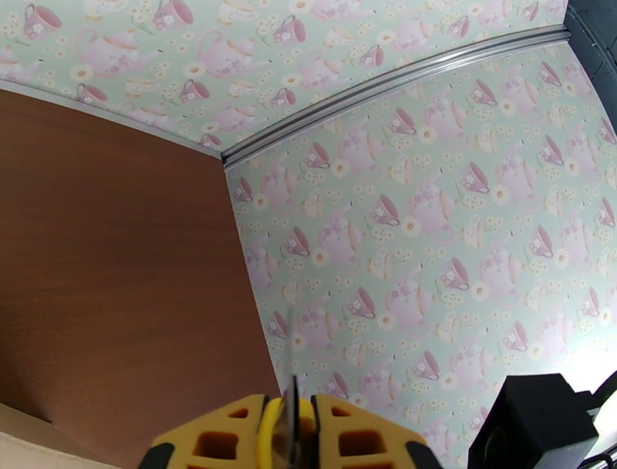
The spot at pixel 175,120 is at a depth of 574 mm.
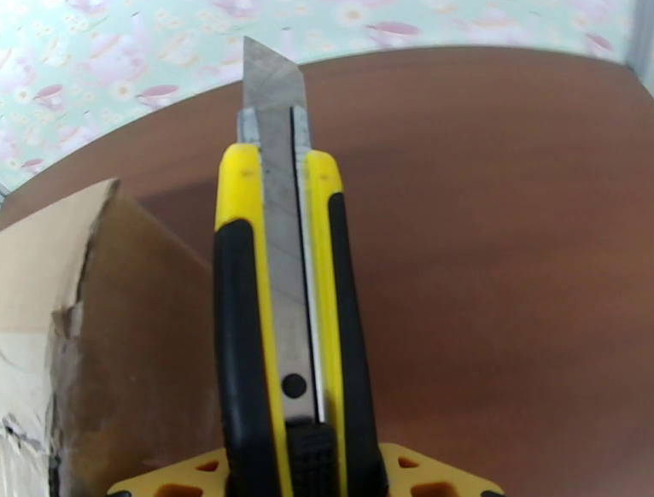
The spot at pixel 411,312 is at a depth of 211 mm.
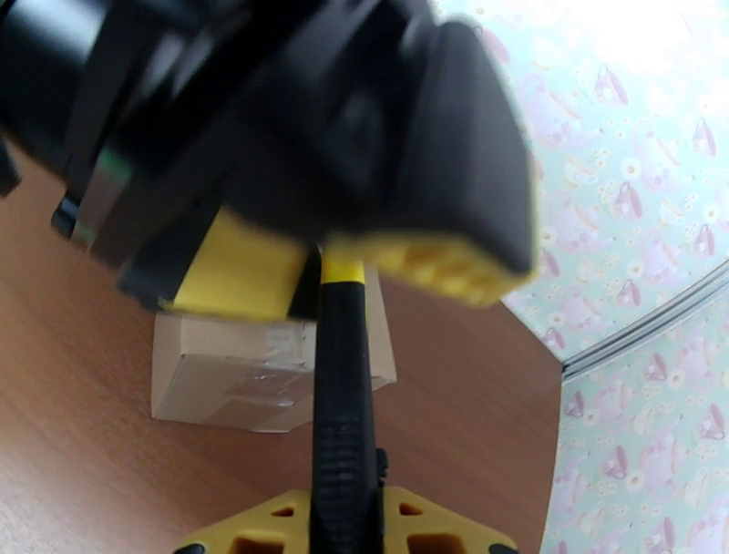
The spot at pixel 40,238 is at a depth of 285 mm.
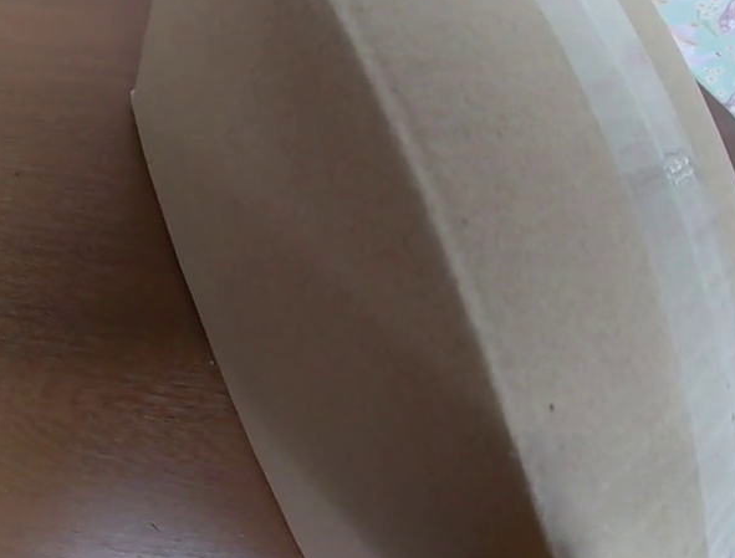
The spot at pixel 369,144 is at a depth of 77 mm.
